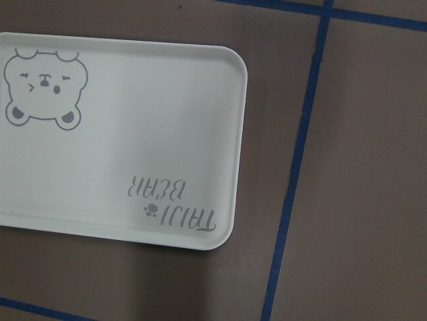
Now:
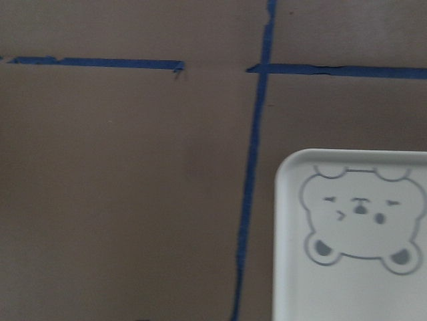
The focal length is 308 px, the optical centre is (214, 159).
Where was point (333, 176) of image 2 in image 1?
[28, 57]
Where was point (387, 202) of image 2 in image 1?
[62, 77]
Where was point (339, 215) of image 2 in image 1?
[30, 87]
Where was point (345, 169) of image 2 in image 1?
[36, 51]
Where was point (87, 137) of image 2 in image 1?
out of view
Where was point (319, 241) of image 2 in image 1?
[15, 108]
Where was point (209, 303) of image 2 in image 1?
out of view
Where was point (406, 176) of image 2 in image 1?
[76, 57]
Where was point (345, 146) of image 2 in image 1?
[39, 34]
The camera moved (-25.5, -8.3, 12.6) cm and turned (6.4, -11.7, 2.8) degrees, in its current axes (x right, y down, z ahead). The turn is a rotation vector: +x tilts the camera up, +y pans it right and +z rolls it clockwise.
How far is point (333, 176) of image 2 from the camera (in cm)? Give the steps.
Same point in image 1: (28, 57)
Lens distortion: small
Without the rotation = (28, 57) rotated by (-6.4, 11.7, -2.8) degrees = (106, 108)
Disparity in x = 106 − 333 = -227 px
Pixels from centre = 106 − 214 = -108 px
Depth = (focal length × move right − pixels from centre × move ahead) ÷ disparity = (308 × (-25.5) − (-108) × 12.6) ÷ (-227) = (-7854 − (-1360.8)) ÷ (-227) = -6493.2 ÷ (-227) = 28.6 cm
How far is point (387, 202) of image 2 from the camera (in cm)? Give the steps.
Same point in image 1: (62, 77)
Lens distortion: small
Without the rotation = (62, 77) rotated by (-6.4, 11.7, -2.8) degrees = (134, 123)
Disparity in x = 134 − 387 = -253 px
Pixels from centre = 134 − 214 = -80 px
Depth = (focal length × move right − pixels from centre × move ahead) ÷ disparity = (308 × (-25.5) − (-80) × 12.6) ÷ (-253) = (-7854 − (-1008)) ÷ (-253) = -6846 ÷ (-253) = 27.1 cm
